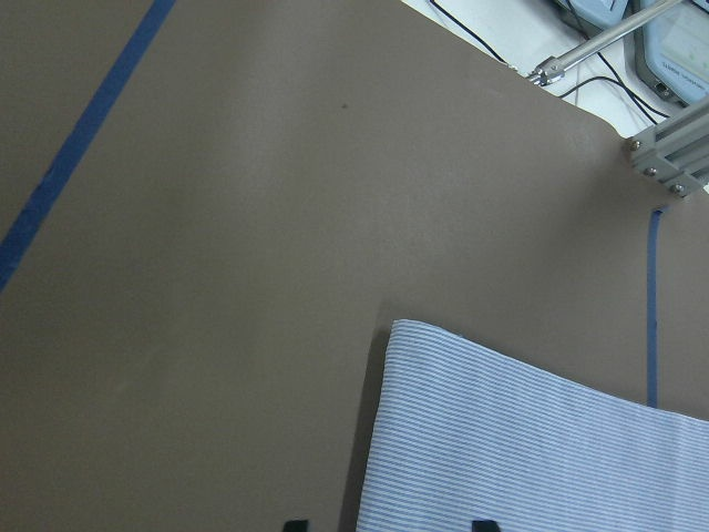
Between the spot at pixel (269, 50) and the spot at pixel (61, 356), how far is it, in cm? 21.1 cm.
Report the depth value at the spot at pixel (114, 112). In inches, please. 10.4 in.
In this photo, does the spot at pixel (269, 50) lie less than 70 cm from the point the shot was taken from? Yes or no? Yes.
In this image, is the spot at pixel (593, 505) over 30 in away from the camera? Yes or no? No.
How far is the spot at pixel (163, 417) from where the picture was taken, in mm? 231 mm.
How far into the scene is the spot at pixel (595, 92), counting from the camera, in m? 0.640 m.
